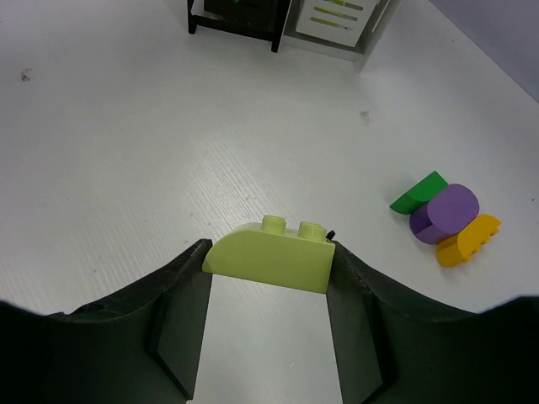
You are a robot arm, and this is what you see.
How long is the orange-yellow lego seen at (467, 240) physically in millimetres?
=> ~69 millimeters.
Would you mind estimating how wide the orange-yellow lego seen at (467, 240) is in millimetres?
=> ~22 millimeters.
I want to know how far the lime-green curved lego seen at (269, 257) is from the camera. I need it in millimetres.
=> ~125 millimeters.
